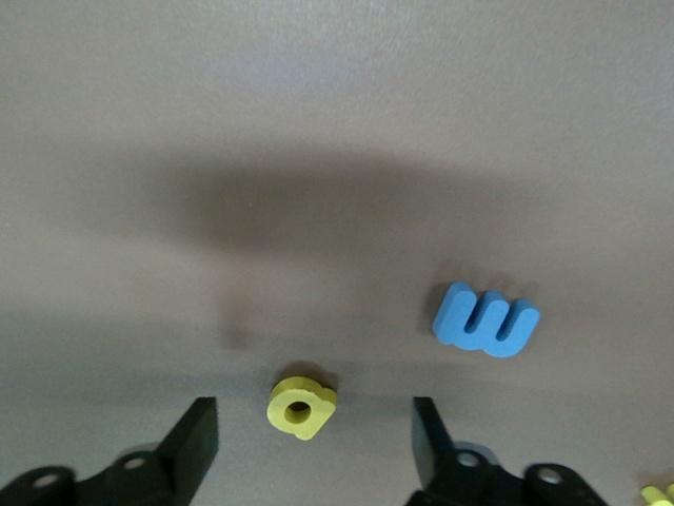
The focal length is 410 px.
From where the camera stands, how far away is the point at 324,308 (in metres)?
0.156

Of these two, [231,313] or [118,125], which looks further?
[231,313]

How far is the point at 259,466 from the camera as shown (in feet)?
0.608

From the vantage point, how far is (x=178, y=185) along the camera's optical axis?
13.5cm

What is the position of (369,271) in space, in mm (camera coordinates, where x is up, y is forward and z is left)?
(-5, 151, -11)

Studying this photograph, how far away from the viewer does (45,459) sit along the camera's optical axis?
17.7 centimetres

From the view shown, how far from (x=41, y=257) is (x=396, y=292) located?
0.128 m

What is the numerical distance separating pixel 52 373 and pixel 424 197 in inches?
6.28

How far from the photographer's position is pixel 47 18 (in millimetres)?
115

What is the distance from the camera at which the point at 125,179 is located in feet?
0.438

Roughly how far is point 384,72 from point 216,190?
2.60 inches

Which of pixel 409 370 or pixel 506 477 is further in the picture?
pixel 409 370

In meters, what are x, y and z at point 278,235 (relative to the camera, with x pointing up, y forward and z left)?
(0.008, 0.144, 0.022)

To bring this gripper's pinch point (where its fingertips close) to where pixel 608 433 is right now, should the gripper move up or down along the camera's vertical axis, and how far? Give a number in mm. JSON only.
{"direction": "down", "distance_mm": 20}

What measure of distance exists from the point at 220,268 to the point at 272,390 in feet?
0.188

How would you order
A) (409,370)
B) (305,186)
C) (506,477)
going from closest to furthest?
1. (506,477)
2. (305,186)
3. (409,370)

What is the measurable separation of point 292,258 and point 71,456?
0.447 ft

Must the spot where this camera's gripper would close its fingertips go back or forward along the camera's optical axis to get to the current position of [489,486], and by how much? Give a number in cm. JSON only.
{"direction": "back", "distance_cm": 6.3}

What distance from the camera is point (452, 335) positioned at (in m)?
0.156

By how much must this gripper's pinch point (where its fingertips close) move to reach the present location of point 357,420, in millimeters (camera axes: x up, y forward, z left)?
(-9, 14, -18)

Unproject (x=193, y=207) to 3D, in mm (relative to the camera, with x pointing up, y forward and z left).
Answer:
(17, 138, 50)

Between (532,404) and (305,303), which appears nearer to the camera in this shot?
(305,303)

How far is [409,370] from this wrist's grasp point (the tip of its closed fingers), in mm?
42

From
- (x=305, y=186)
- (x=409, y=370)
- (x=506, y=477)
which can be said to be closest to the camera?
(x=506, y=477)

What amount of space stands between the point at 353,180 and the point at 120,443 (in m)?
0.151

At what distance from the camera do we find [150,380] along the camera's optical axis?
16.4 cm

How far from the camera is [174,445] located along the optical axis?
0.119m
